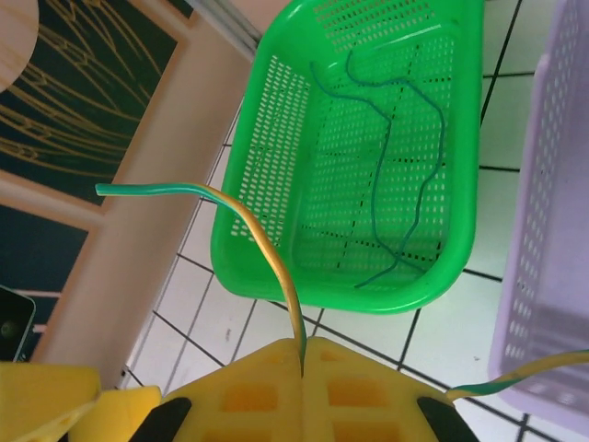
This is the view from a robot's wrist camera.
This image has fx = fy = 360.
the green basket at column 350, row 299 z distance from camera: 27.4 cm.
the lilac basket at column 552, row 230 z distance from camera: 28.8 cm.
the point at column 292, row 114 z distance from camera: 47.8 cm.
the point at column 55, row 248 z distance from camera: 54.7 cm.
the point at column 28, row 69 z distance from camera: 48.3 cm.
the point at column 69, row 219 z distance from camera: 55.3 cm.
